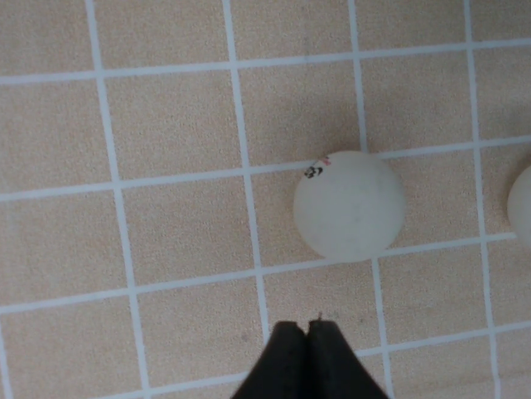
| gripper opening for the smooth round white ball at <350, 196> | 3.8 centimeters |
